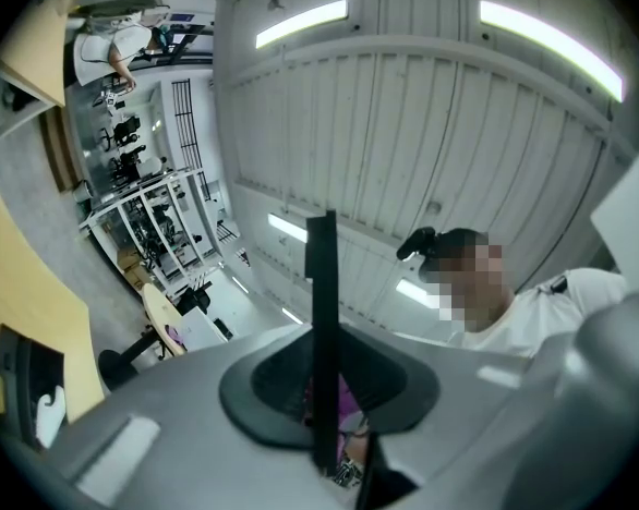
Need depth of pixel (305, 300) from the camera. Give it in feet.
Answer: 13.4 feet.
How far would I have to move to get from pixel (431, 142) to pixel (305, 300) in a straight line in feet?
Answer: 12.8 feet.
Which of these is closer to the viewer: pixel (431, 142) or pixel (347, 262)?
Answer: Pixel (431, 142).
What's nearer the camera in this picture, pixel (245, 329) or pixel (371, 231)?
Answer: Pixel (371, 231).
